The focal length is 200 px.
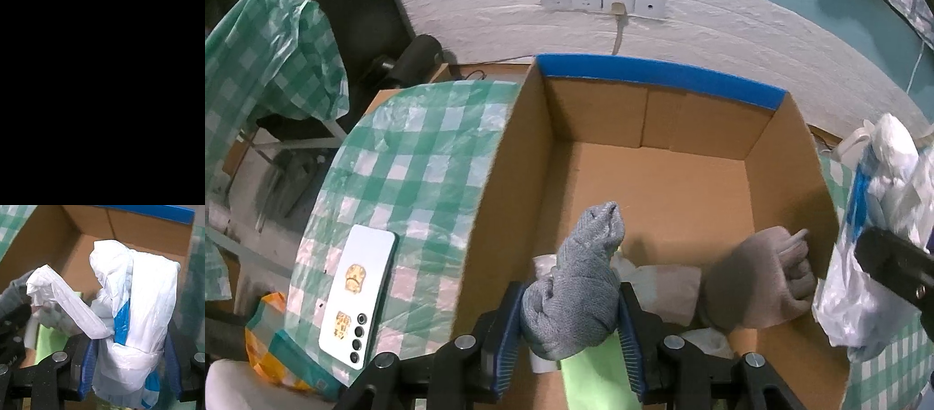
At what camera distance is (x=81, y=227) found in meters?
0.337

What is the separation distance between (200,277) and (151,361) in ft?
0.743

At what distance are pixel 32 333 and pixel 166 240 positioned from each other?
0.839ft

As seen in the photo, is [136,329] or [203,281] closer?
[136,329]

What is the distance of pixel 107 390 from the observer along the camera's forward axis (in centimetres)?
11.9

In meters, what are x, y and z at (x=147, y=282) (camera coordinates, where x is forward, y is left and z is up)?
(0.094, -0.022, 0.012)

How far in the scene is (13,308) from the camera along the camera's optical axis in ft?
0.639

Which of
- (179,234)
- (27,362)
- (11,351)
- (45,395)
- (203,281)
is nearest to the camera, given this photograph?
(45,395)

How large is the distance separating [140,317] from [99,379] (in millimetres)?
50

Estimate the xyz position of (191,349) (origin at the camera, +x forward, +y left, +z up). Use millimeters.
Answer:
(86, -40, -21)

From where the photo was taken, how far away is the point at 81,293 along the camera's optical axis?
12.60 inches

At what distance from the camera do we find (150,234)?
27.8 centimetres

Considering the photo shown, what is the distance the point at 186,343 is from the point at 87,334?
48mm

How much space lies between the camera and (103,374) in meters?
0.113

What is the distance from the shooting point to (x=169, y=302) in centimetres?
9.4

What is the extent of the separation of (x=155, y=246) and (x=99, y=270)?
0.232 meters

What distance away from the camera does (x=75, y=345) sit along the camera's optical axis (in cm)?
9.6

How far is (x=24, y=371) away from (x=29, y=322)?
9.70 inches

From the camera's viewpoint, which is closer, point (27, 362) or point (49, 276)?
point (49, 276)

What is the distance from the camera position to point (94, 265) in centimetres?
10.1

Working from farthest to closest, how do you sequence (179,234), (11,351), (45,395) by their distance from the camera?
1. (179,234)
2. (11,351)
3. (45,395)

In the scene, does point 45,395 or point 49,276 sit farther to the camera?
point 49,276

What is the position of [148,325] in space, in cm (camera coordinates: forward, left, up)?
(9.5, -2.2, -0.9)
